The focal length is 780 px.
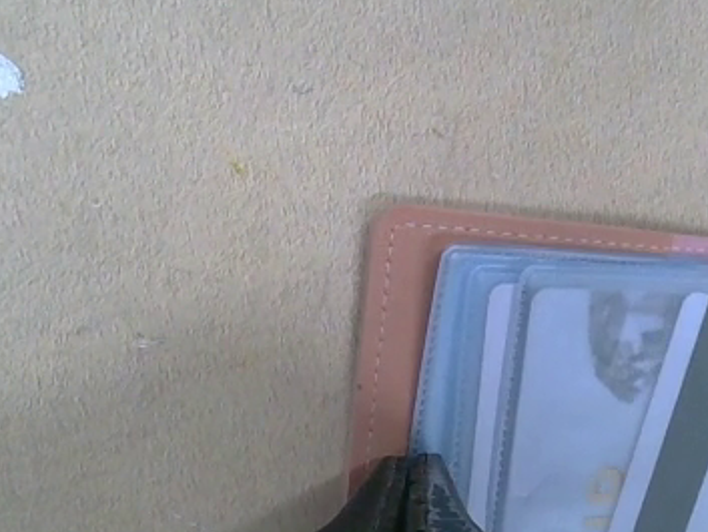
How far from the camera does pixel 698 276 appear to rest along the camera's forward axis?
0.486ft

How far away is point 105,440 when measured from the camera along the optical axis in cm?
14.0

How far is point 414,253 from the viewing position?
14.2 centimetres

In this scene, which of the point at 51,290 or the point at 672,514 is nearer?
the point at 51,290

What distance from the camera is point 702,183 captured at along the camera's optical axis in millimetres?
152

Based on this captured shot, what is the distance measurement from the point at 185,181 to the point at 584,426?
0.086 m

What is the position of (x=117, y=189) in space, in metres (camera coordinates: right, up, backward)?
(-0.038, 0.012, -0.133)

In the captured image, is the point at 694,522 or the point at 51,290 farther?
the point at 694,522

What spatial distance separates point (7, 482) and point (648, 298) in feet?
0.395

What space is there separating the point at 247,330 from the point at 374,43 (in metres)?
0.054

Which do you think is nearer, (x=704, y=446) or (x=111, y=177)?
(x=111, y=177)

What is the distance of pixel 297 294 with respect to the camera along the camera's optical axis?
141 mm

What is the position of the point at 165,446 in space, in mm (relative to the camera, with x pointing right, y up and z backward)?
(-33, -32, -142)

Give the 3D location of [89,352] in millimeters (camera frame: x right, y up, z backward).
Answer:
(-44, -15, -137)

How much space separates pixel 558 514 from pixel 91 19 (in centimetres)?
12.1

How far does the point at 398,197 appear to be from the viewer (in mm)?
142

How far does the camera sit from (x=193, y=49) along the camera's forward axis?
13.2 cm

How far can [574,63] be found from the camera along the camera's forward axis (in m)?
0.143

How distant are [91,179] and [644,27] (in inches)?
4.00

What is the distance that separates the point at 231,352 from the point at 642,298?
7.8cm

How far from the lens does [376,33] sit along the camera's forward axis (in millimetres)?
136
